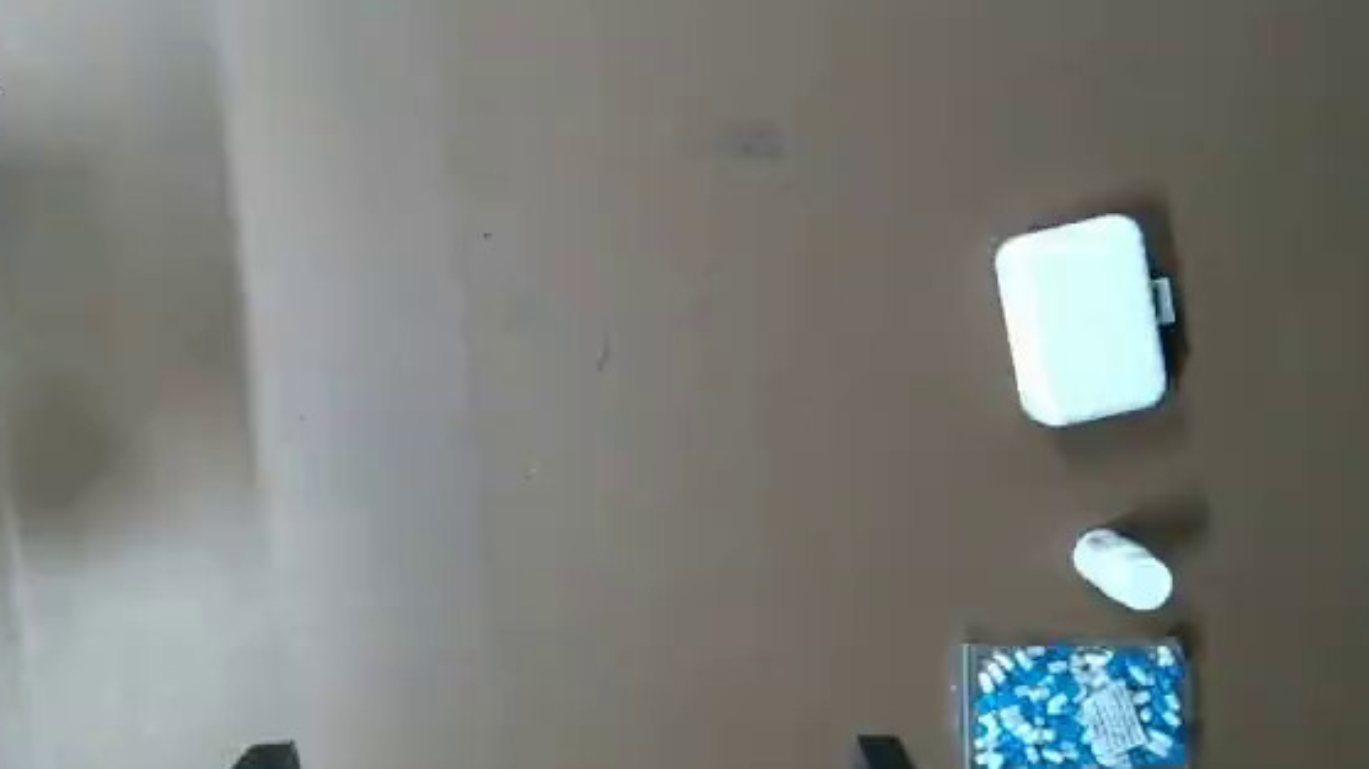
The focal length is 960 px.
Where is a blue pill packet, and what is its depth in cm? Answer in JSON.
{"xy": [1045, 706], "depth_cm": 56.9}
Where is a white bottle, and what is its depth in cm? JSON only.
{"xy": [1107, 558], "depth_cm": 53.2}
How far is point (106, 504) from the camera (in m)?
0.586
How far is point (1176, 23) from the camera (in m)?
0.527
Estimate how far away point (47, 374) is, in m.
0.576
